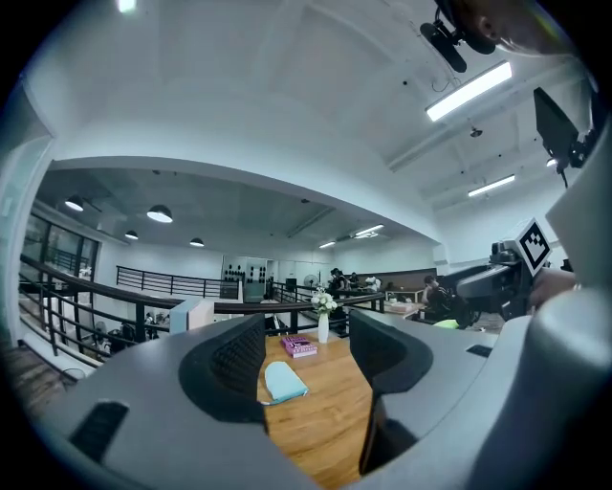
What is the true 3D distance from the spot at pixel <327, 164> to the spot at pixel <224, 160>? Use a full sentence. The vector from the spot at pixel <327, 164> to the spot at pixel <224, 160> has a length of 1.23 m.
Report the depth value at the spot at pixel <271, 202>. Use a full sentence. Seen from the camera, the spot at pixel <271, 202> lies at a depth of 4.15 m.
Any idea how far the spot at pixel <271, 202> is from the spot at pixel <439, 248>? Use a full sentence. The spot at pixel <271, 202> and the spot at pixel <439, 248> are 5.39 m apart.
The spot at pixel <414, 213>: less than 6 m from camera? yes
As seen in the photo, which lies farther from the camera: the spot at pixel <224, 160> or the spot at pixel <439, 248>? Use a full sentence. For the spot at pixel <224, 160> versus the spot at pixel <439, 248>, the deeper object is the spot at pixel <439, 248>.
